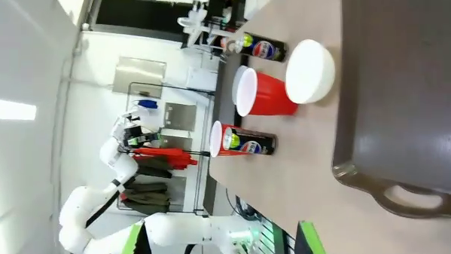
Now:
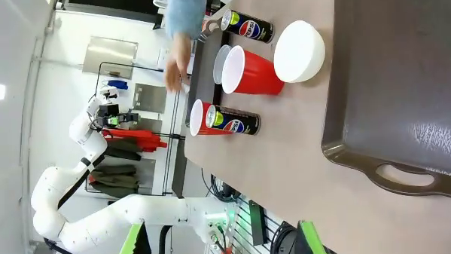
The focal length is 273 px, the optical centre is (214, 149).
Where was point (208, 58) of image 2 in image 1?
[230, 78]
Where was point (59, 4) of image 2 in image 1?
[85, 25]
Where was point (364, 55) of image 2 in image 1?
[372, 72]
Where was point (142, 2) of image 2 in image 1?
[168, 22]
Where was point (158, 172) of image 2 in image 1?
[189, 190]
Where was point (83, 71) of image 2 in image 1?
[113, 92]
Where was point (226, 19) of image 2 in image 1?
[239, 41]
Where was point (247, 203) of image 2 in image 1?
[270, 222]
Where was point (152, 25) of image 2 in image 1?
[179, 44]
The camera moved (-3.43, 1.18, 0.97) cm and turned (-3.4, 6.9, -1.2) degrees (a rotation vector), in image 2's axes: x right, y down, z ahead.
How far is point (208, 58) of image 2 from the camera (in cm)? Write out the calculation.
Same point in image 1: (230, 78)
Lens distortion: small
With the camera's turn undone = (230, 78) rotated by (3.4, -6.9, 1.2) degrees = (199, 60)
Disparity in x = 199 − 208 = -9 px, too small to triangulate
Depth ≈ 98.4 cm
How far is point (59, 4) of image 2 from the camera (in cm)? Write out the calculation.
Same point in image 1: (85, 25)
Lens distortion: too large to triangulate
Depth ≈ 319.6 cm
